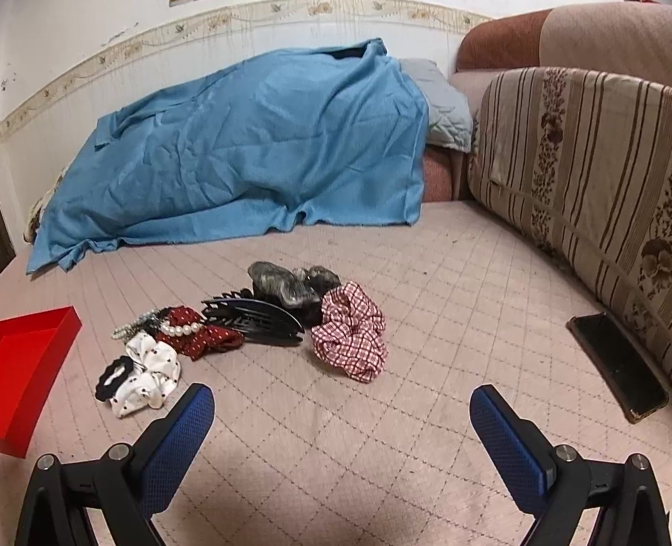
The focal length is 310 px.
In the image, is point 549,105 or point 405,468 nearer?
point 405,468

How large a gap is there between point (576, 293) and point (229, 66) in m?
0.979

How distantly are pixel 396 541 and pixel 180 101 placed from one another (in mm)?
978

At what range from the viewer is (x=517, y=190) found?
483mm

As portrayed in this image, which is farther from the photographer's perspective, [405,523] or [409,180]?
[409,180]

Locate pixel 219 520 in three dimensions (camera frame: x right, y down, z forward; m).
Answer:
(-0.081, 0.166, 0.147)

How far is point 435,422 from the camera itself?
8.41 inches

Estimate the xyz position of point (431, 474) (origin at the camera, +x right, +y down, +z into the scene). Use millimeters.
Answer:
(67, 140, 174)

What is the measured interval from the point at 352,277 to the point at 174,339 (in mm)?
234

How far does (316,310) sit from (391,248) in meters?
0.202

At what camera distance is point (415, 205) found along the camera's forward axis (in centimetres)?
56.7

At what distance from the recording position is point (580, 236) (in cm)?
33.9

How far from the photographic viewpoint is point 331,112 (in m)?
0.534

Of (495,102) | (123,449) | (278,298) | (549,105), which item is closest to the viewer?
(123,449)

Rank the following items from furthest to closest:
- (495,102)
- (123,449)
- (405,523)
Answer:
(495,102)
(405,523)
(123,449)

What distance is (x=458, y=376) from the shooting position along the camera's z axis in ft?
0.826

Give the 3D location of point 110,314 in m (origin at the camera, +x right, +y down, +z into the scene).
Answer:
(-0.327, 0.053, 0.355)

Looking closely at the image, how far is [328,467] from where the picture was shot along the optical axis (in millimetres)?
188

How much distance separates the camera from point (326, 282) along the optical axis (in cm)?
32.9

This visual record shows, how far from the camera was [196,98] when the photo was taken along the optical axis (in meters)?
0.643

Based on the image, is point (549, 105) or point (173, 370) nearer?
point (173, 370)

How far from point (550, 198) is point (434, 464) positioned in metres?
0.439

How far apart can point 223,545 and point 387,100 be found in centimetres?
69.0
